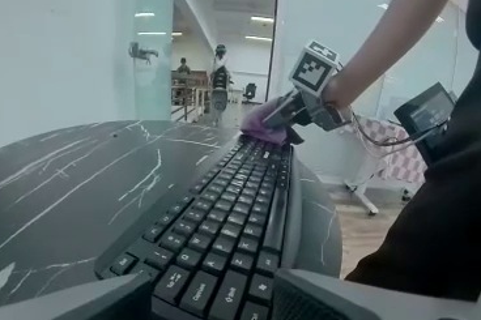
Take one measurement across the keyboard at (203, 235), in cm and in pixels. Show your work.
True size ≈ 14.1 cm
Edges: (136, 222), (295, 255)
Apparent size = √((295 − 136)² + (255 − 222)²) = 162 px
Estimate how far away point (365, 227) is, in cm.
117.5
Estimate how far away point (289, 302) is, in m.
0.076
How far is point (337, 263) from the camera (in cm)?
16.1
